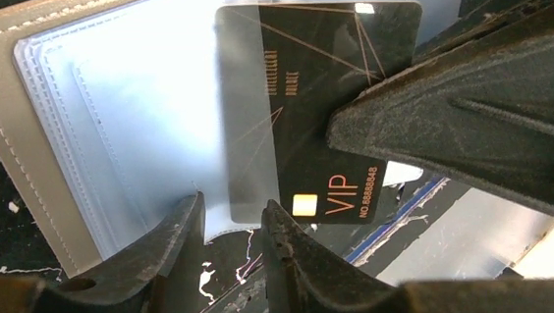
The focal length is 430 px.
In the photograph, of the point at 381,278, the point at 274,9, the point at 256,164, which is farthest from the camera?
the point at 381,278

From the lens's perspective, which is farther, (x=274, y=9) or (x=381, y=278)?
(x=381, y=278)

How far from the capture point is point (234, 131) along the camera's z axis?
0.442 feet

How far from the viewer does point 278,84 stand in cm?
12.6

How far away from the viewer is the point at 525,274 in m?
0.749

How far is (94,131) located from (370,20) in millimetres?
79

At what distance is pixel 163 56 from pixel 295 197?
70 mm

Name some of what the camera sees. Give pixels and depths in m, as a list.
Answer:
- dark credit card (289,78): 0.125 m
- card holder (122,109): 0.111 m

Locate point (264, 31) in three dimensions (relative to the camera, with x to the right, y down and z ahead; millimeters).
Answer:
(-4, -34, 117)

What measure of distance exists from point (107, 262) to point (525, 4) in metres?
0.119

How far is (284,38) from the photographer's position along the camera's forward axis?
0.387 ft

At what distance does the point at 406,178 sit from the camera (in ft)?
0.605

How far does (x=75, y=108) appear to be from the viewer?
0.337 feet

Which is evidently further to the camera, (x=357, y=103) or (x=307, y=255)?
(x=357, y=103)

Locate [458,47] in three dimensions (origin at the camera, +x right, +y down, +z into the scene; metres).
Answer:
(0.047, -0.029, 0.116)

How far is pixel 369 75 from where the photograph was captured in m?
0.125

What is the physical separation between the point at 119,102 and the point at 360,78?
6.8 cm

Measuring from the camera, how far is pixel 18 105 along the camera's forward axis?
0.095 metres
